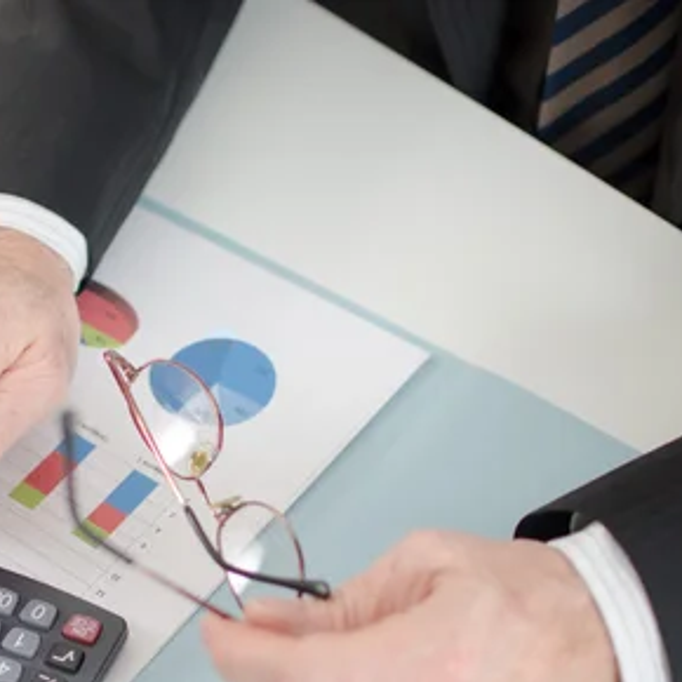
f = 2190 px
Input: From this vantage point, how far off is the white shirt cuff at <626, 631>? A rough figure will do.
Output: 79 cm
